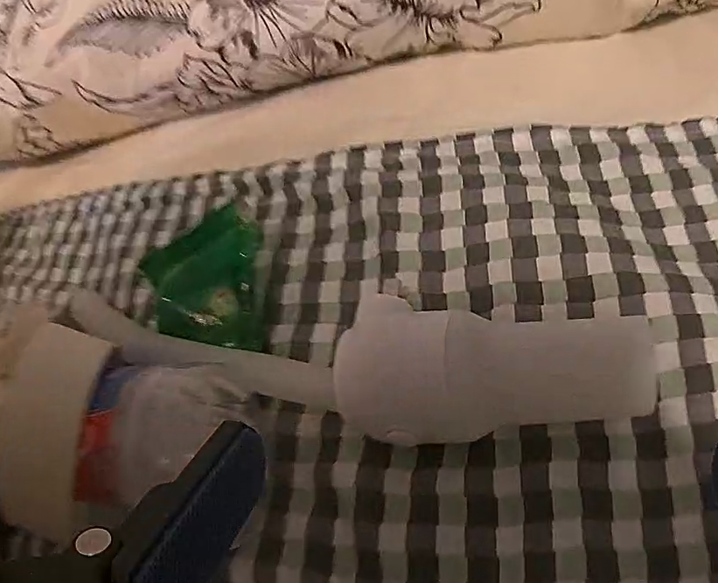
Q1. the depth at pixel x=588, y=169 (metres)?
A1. 0.220m.

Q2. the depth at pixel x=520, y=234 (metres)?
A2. 0.208m.

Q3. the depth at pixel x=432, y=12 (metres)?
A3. 0.310m.

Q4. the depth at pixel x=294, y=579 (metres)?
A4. 0.162m.

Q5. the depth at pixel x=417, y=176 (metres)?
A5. 0.244m.

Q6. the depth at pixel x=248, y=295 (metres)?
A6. 0.224m.

